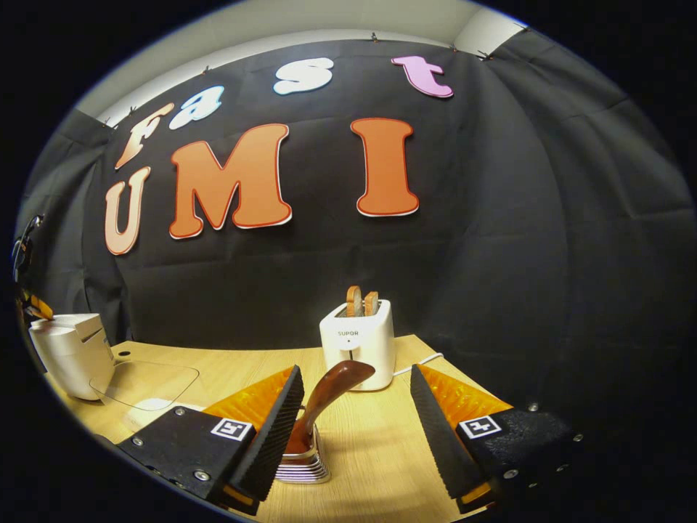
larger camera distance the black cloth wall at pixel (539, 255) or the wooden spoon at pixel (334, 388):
The black cloth wall.
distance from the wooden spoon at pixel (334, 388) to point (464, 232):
59.9 centimetres.
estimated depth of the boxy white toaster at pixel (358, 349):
37.2 centimetres.
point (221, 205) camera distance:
52.8 centimetres.
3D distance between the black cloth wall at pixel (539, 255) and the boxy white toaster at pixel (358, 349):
54.1 centimetres.
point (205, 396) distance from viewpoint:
33.8 centimetres.
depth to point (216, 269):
55.7 centimetres.
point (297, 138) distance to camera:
52.6 centimetres.
